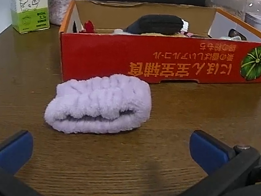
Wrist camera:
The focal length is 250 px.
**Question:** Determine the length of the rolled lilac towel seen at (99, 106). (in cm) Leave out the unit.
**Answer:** 10.1

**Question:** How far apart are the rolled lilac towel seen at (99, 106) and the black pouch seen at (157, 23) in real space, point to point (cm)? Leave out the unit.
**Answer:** 17.2

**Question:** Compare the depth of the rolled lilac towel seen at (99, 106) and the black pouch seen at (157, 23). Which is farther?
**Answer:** black pouch

